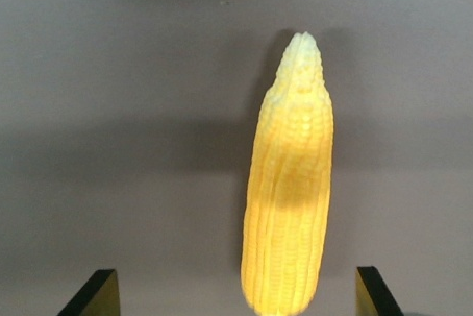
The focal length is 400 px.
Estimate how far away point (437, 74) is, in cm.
22.6
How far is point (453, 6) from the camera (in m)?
0.211
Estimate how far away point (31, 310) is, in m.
0.321
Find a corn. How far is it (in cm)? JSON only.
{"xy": [291, 161], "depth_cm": 20.1}
